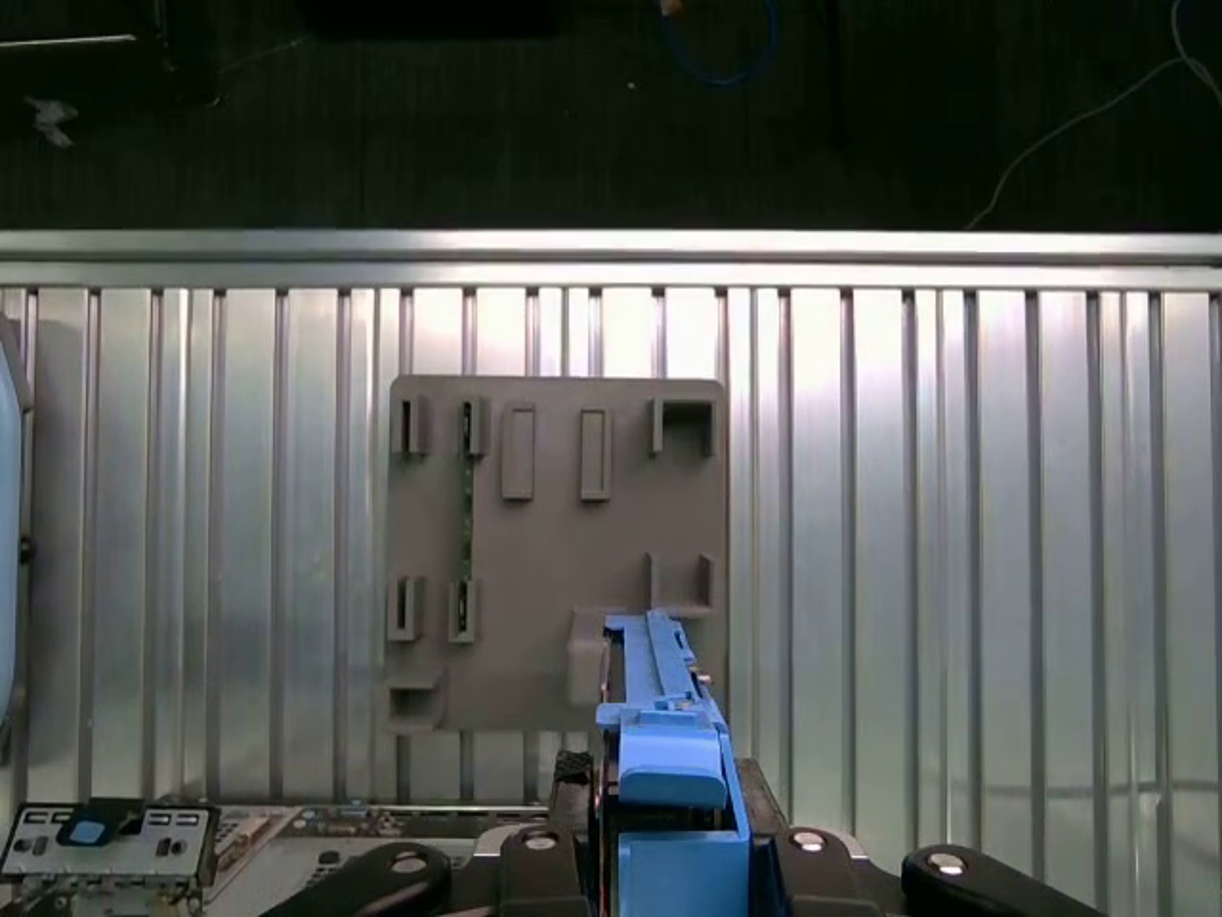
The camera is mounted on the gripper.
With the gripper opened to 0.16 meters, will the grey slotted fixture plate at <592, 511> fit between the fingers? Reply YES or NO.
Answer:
NO.
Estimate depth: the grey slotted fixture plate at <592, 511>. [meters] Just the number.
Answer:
0.461
